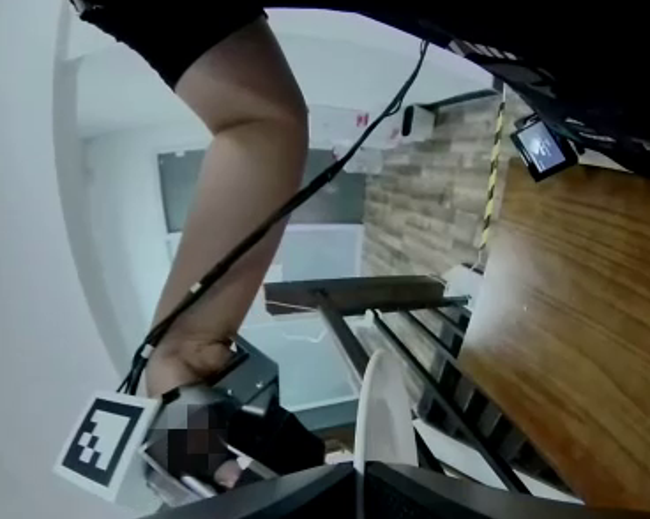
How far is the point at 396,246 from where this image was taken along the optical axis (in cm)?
242.8

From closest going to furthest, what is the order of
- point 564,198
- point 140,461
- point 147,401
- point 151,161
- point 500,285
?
point 140,461 → point 147,401 → point 564,198 → point 500,285 → point 151,161

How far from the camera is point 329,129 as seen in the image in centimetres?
210.0

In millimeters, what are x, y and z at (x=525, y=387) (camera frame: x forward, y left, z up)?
(491, -491, -292)

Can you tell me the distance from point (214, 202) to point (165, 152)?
308.8 centimetres

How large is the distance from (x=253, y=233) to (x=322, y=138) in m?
2.117

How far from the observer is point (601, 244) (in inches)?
13.81

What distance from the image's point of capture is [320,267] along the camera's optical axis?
319.7cm

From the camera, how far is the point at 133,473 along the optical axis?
0.111 m

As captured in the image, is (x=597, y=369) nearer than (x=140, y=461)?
No

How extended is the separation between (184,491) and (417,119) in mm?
2243

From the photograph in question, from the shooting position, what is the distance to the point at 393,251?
2484mm

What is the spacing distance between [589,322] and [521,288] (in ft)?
0.587

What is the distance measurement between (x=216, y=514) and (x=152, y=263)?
3651 millimetres

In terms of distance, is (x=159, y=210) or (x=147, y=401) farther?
(x=159, y=210)

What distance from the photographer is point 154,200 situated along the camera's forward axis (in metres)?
2.808

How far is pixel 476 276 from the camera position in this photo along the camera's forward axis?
1420 mm

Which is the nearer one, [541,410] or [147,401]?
[147,401]

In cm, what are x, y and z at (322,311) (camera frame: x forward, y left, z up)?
(127.0, 1.5, -24.7)

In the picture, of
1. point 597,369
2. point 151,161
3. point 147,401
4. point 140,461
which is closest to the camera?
point 140,461

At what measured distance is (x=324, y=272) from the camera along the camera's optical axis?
10.565ft

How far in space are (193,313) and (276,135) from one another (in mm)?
162

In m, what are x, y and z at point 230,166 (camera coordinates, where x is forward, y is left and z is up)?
(0.222, 0.077, 0.078)
